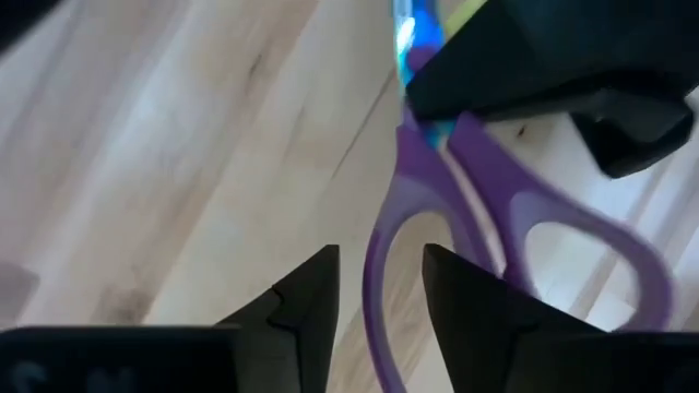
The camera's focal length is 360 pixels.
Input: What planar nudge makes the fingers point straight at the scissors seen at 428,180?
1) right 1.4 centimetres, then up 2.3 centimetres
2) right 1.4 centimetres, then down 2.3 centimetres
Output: 1
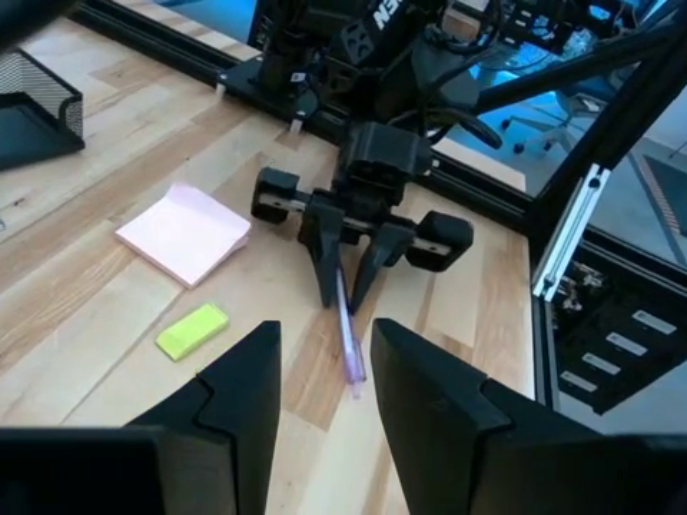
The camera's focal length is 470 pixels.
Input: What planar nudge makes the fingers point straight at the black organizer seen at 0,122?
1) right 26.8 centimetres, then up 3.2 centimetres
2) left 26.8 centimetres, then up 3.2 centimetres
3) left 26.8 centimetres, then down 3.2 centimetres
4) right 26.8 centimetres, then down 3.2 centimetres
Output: 2
